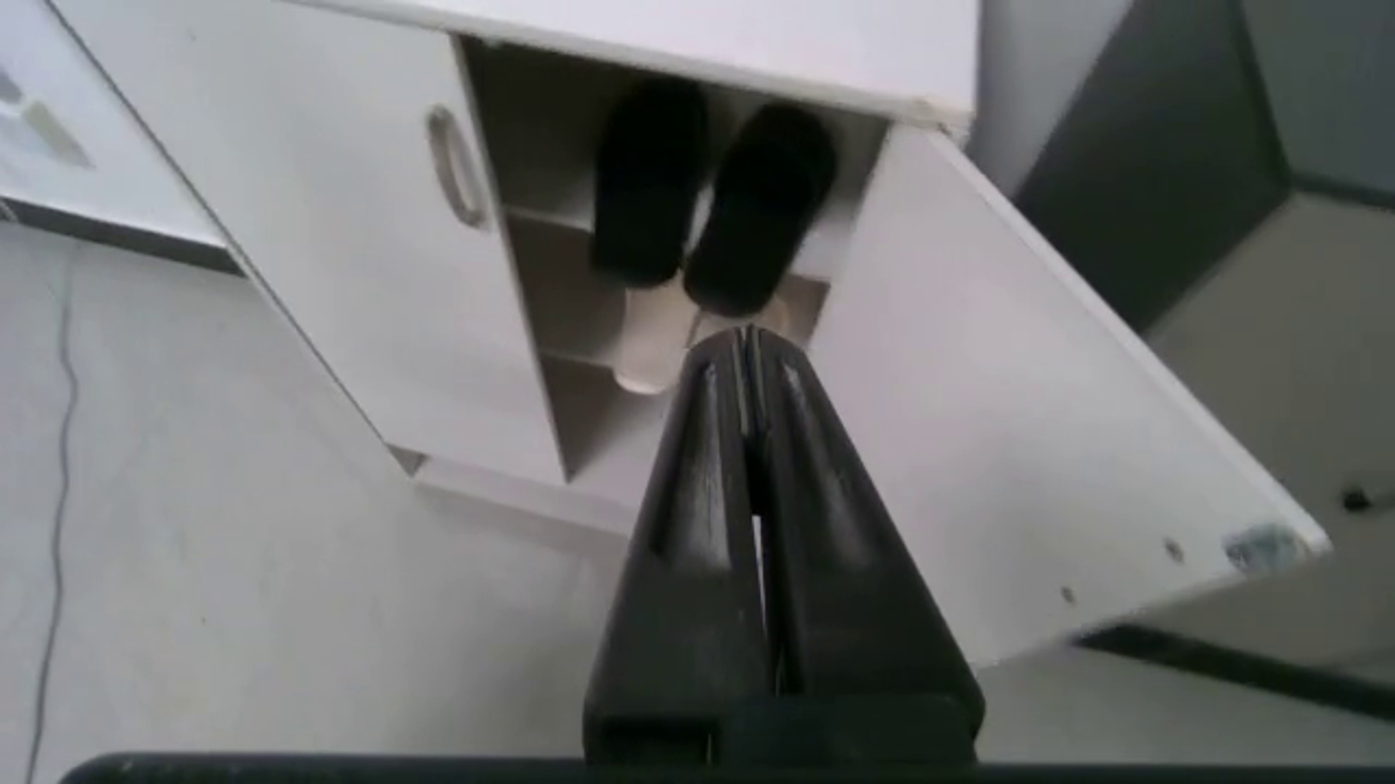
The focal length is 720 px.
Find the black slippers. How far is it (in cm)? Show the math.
Pixel: (759, 207)
Opposite edges: (716, 191), (803, 235)
Span in the image = √((803 - 716)² + (235 - 191)²) = 97 px
True span ≈ 9.3 cm
Depth = focal length × true span / span in the image = 720 × 9.3 / 97 = 69.0 cm
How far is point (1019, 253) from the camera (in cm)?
37.0
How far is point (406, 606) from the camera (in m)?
1.122
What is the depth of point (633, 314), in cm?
87.9
